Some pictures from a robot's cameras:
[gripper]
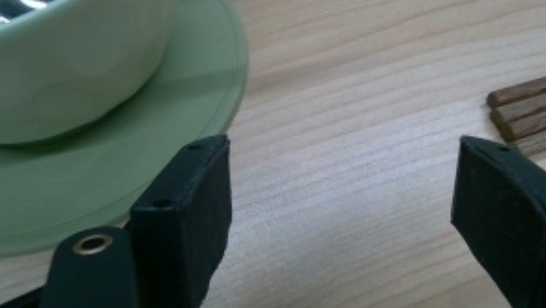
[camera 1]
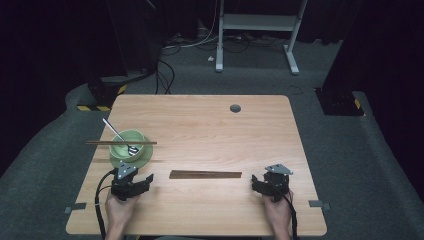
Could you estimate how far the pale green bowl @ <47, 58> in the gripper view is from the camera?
Roughly 0.104 meters.

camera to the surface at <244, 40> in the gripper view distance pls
Roughly 0.179 meters from the viewpoint.

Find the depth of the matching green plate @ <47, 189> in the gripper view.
It's 0.145 meters away.

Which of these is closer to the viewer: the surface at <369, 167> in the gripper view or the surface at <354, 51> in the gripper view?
The surface at <369, 167> in the gripper view is nearer the lens.

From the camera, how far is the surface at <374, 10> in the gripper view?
Somewhere near 0.192 meters.

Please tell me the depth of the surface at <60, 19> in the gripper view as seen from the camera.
That's 0.095 meters.

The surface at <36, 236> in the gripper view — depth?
Estimated at 0.137 meters.

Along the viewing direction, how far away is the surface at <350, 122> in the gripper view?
It's 0.159 meters away.

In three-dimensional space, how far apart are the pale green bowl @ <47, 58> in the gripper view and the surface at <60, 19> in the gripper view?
That's roughly 0.014 meters.

